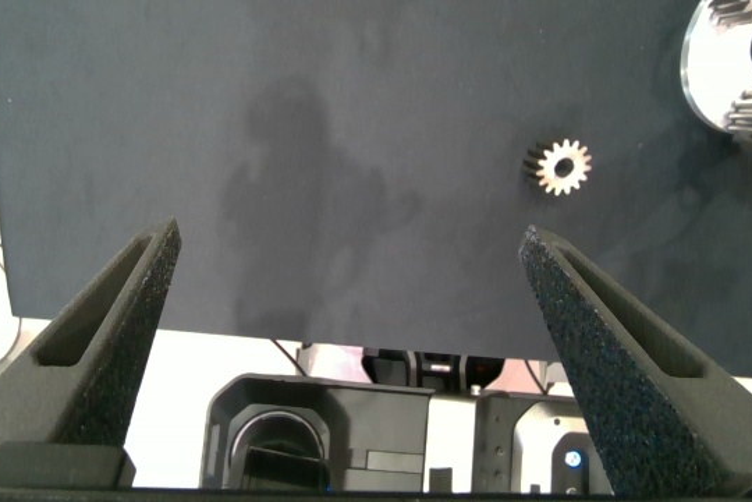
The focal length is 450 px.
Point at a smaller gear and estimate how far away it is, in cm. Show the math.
Location: (556, 165)
Opposite edges: (554, 144), (562, 191)
Size in the image = √((562 - 554)² + (191 - 144)²) = 48 px
Physical size ≈ 3.6 cm
Depth = focal length · physical size / size in the image = 450 · 3.6 / 48 = 33.8 cm
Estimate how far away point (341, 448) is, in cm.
47.0
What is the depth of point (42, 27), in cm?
32.5
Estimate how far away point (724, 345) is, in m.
0.421
